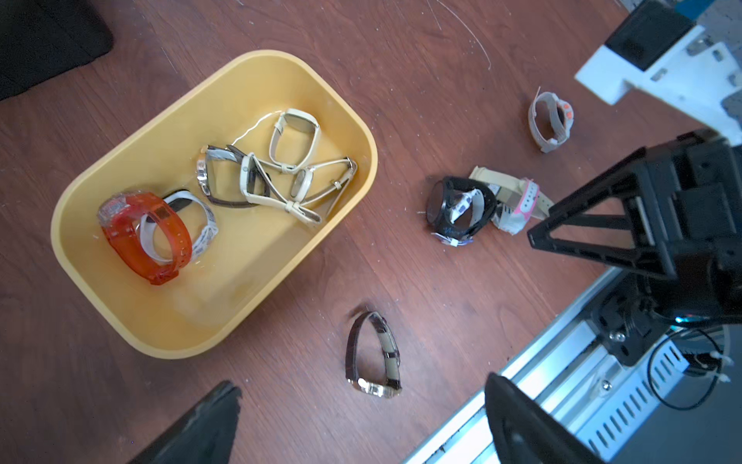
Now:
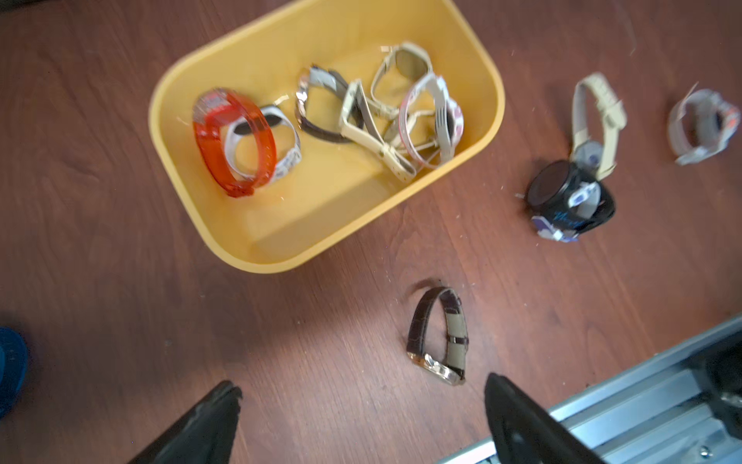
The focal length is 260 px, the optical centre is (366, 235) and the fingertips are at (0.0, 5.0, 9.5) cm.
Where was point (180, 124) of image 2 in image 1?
[87, 234]
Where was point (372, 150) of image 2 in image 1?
[279, 208]
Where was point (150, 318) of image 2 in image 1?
[98, 420]
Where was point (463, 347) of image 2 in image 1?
[395, 360]
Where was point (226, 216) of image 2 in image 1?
[153, 306]
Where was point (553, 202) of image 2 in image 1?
[440, 220]
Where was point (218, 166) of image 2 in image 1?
[136, 259]
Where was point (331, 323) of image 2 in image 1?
[278, 371]
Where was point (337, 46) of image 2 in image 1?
[230, 120]
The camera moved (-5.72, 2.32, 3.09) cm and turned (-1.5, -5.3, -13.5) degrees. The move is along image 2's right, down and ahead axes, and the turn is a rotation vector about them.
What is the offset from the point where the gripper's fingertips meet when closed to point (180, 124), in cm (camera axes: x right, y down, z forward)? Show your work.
Same point in image 1: (87, 234)
Lens distortion: small, but non-square pixels can throw off triangulation
Depth ≈ 19.9 cm
Right of the camera ≈ -14.3 cm
Down from the camera ≈ -8.0 cm
Offset = (right, down, depth) − fingertips = (-14.3, -8.0, 19.9) − (0.0, 5.0, 9.5) = (-14.3, -13.0, 10.4) cm
Between the fingers? no
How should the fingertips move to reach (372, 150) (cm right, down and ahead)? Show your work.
Same point in image 1: (279, 208)
Lens distortion: small
With the camera's turn undone = (279, 208) rotated by (1.5, 5.3, 13.5) degrees = (314, 186)
Disparity in x = 314 − 372 = -58 px
Pixels from centre = 314 − 366 = -52 px
Depth = (focal length × move right − pixels from centre × move ahead) ÷ disparity = (260 × (-5.72) − (-52) × 3.09) ÷ (-58) = (-1487.2 − (-160.68)) ÷ (-58) = -1326.52 ÷ (-58) = 22.9 cm
Right of the camera ≈ 0.5 cm
Down from the camera ≈ -7.0 cm
Offset = (right, down, depth) − fingertips = (0.5, -7.0, 22.9) − (0.0, 5.0, 9.5) = (0.5, -12.0, 13.4) cm
Between the fingers? no
